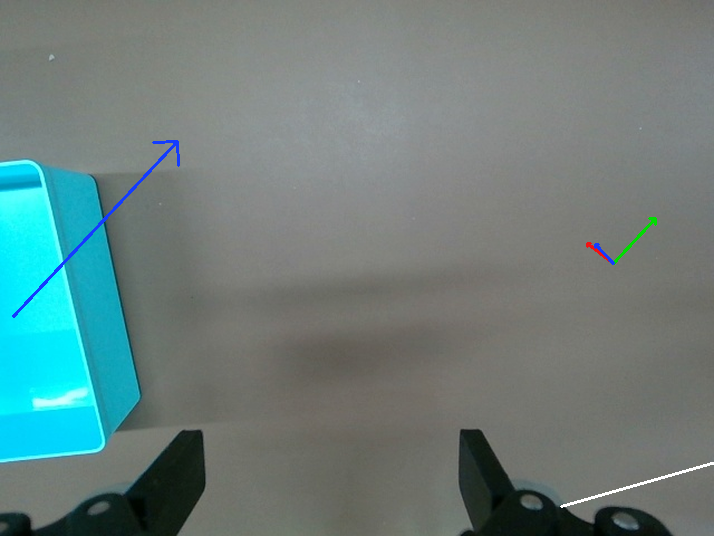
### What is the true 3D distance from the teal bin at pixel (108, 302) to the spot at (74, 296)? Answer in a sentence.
The direct distance between the teal bin at pixel (108, 302) and the spot at (74, 296) works out to 7.1 cm.

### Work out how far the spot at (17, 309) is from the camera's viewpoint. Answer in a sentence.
Looking through the camera, the spot at (17, 309) is about 55.6 cm away.

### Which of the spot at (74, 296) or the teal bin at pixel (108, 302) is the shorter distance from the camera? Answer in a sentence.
Of the spot at (74, 296) and the teal bin at pixel (108, 302), the one in front from the camera's view is the spot at (74, 296).

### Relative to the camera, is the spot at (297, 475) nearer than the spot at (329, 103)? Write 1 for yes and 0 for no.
0

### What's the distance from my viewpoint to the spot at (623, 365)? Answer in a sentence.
The depth at the spot at (623, 365) is 57.2 cm.

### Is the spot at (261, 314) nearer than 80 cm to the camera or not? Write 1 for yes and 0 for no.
1

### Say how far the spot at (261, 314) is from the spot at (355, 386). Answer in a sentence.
The spot at (355, 386) lies at a distance from the spot at (261, 314) of about 15.7 cm.

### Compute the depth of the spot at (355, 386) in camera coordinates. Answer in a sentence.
The depth of the spot at (355, 386) is 57.8 cm.

